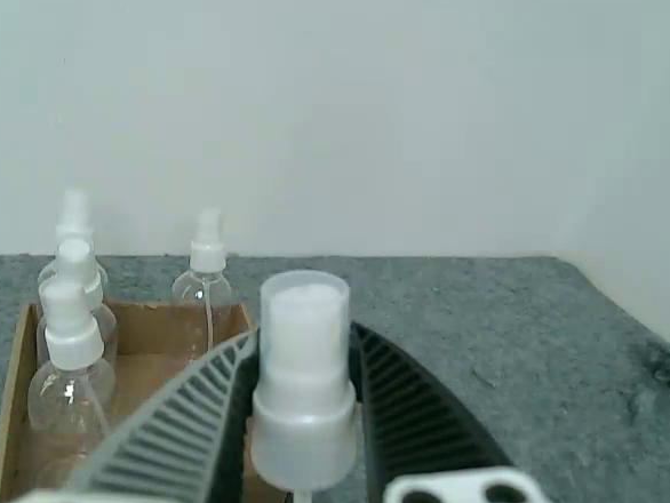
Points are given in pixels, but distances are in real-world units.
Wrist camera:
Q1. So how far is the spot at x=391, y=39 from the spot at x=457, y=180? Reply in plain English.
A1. In the real scene, the spot at x=391, y=39 and the spot at x=457, y=180 are separated by 19 centimetres, point to point.

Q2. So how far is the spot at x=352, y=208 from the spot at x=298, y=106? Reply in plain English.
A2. In the real scene, the spot at x=352, y=208 and the spot at x=298, y=106 are separated by 14 centimetres, point to point.

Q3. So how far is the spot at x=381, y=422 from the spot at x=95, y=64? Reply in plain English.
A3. In the real scene, the spot at x=381, y=422 and the spot at x=95, y=64 are separated by 44 centimetres, point to point.

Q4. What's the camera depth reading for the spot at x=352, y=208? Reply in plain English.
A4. The spot at x=352, y=208 sits 58 centimetres from the camera.

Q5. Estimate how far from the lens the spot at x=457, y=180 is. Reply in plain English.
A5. From the lens, the spot at x=457, y=180 is about 60 centimetres away.

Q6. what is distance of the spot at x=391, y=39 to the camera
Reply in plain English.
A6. The distance from the camera to the spot at x=391, y=39 is 48 centimetres.

